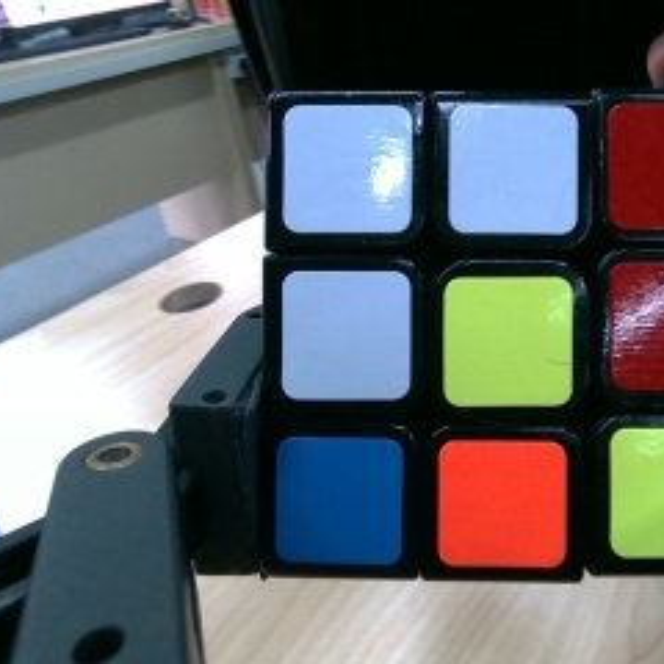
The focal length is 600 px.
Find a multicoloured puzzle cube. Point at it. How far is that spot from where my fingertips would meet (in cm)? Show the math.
Where the fingertips would meet: pixel (470, 342), depth ≈ 11.2 cm
Multicoloured puzzle cube: pixel (504, 435), depth ≈ 7.7 cm
Ahead = object depth − fingertip depth = 7.7 − 11.2 = -3.5 cm
Right of the fingertips ≈ 0.1 cm
Down from the fingertips ≈ 1.1 cm
Distance = √(ahead² + right² + down²) = √((-3.5)² + 0.1² + 1.1²) = 3.7 cm
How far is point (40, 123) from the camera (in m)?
1.41
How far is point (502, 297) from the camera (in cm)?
7.7
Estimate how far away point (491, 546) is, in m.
0.08
